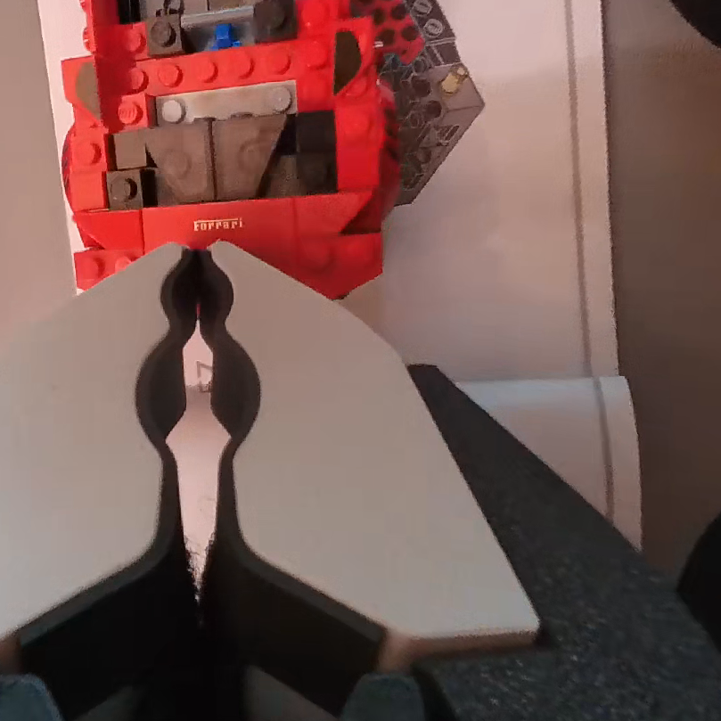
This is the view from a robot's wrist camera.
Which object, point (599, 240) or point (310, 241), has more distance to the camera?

Point (599, 240).

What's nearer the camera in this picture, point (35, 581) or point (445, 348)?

Point (35, 581).

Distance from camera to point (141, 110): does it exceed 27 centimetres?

Nope.

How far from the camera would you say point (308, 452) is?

Roughly 8.5 centimetres.

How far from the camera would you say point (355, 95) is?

Roughly 13.8 centimetres.

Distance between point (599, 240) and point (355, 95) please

Roughly 6.5 centimetres.

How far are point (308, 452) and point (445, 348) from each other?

Roughly 9.5 centimetres.

